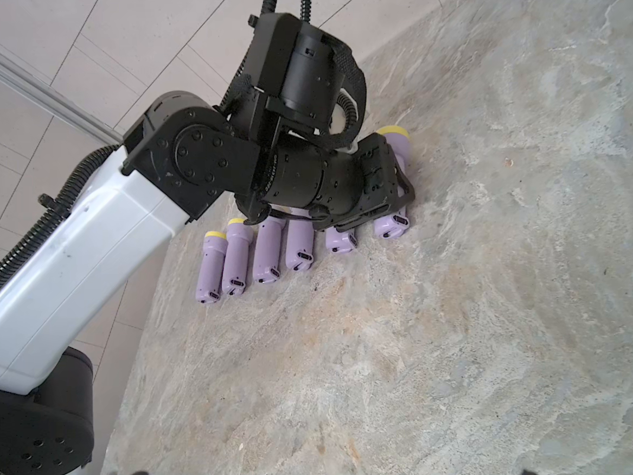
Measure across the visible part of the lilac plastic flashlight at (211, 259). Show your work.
Physical size ~ 12.1 cm
Opposite edges: (206, 303), (216, 230)
Size in the image = sqrt((216 - 206)**2 + (303 - 230)**2) = 74 px
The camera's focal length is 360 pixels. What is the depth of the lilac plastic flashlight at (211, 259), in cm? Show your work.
Distance = focal length * physical size / size in the image = 360 * 12.1 / 74 = 58.9 cm
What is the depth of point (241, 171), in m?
0.275
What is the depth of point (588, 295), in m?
0.285
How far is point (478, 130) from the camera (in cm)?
40.8
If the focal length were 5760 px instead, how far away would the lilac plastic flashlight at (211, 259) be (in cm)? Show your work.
Distance = focal length * physical size / size in the image = 5760 * 12.1 / 74 = 941.8 cm
